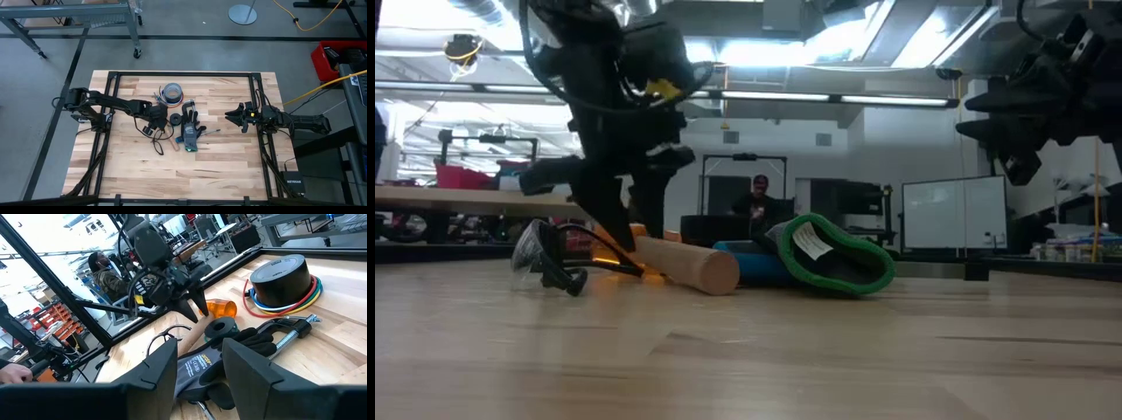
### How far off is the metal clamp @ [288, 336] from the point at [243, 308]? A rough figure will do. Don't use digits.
nineteen centimetres

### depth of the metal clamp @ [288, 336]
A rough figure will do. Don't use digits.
twenty-nine centimetres

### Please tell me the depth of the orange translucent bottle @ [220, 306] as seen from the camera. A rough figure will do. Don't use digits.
forty-five centimetres

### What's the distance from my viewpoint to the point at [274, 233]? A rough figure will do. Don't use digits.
one hundred ninety-five centimetres

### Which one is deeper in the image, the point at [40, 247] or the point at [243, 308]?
the point at [40, 247]

